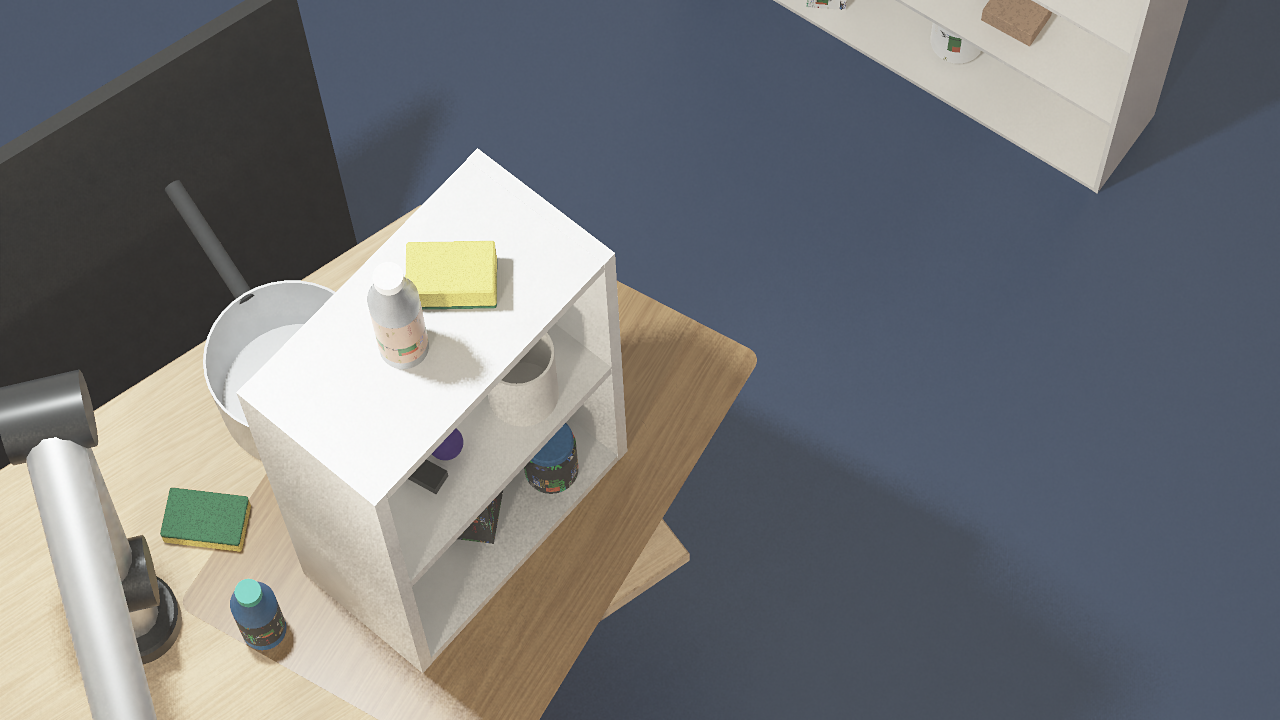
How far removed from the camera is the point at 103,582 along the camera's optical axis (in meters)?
2.943

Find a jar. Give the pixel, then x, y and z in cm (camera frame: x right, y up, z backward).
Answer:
(554, 463), at (-10.0, -12.1, -332.6)

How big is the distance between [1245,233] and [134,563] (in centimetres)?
197.2

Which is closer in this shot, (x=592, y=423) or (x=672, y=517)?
(x=592, y=423)

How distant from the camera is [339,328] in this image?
2.928 metres

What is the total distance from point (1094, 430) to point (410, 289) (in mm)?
1739

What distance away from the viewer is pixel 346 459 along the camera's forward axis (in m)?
2.868

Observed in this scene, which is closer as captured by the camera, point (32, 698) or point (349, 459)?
point (349, 459)

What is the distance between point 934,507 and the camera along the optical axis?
4224 mm

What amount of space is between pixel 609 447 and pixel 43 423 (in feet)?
2.477

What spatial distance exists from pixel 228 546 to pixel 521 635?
1.205 ft

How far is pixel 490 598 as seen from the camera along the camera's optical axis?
3.373 metres

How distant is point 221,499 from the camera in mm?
3406

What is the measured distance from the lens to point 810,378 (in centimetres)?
431.4

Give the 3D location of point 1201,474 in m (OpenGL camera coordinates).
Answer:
(0.836, -0.170, -4.238)

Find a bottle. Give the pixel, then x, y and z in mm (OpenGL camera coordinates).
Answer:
[257,614], at (-438, -292, -3262)

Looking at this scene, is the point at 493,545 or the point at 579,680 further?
the point at 579,680

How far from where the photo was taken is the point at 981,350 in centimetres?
432.8

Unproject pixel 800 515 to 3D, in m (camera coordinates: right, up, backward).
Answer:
(0.238, -0.231, -4.223)
